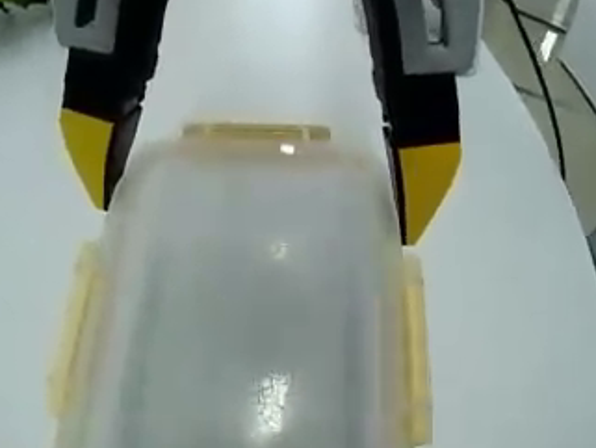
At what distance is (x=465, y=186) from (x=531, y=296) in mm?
85

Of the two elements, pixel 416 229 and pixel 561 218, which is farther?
pixel 561 218

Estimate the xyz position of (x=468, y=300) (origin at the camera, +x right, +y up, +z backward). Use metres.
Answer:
(0.097, -0.038, -0.203)

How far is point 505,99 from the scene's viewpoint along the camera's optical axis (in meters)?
0.330

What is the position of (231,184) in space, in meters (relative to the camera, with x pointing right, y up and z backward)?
(-0.033, 0.020, -0.195)

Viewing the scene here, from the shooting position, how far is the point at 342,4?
41.2 centimetres

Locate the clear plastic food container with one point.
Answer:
(240, 396)

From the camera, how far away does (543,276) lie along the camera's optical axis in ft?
0.716

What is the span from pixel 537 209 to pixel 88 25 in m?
0.285

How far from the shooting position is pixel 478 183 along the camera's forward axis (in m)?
0.257

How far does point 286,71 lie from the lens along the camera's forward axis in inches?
12.27

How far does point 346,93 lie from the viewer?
29.9 centimetres

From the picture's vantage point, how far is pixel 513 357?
185 mm

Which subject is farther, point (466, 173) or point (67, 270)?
point (466, 173)

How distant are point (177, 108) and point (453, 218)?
207 millimetres

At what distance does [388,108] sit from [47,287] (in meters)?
0.196

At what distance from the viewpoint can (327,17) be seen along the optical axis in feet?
1.262

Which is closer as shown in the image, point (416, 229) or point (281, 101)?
point (416, 229)
